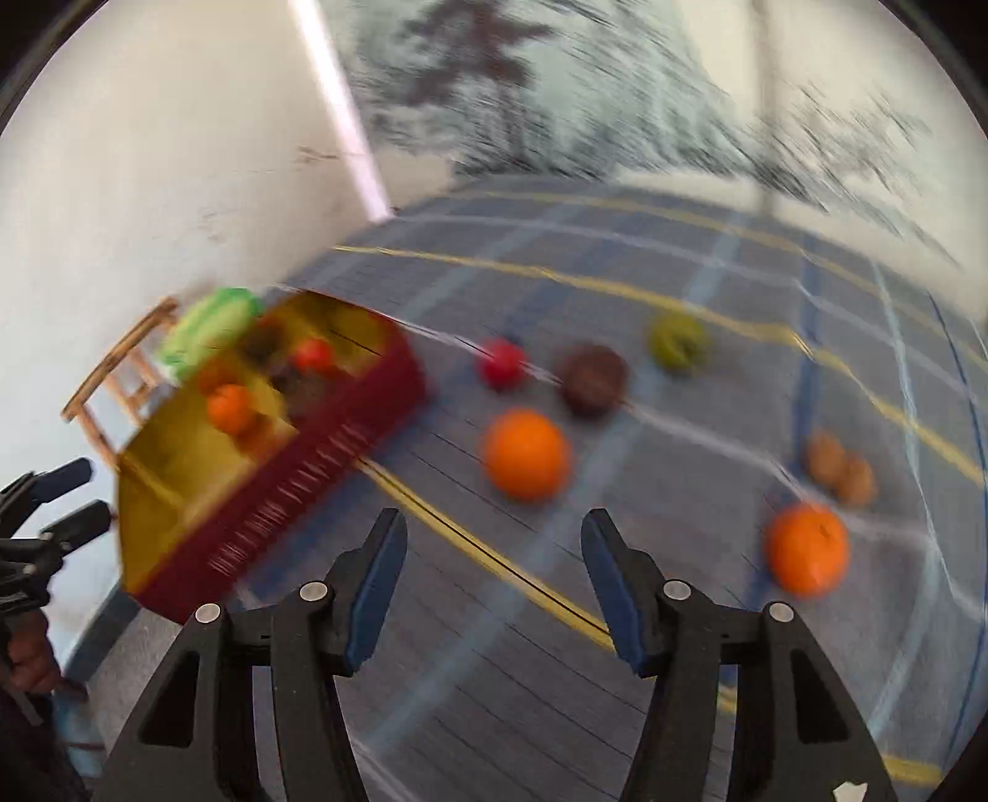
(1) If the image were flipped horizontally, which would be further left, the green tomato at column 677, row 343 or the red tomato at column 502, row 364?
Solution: The green tomato
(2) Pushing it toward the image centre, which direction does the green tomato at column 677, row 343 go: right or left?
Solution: Left
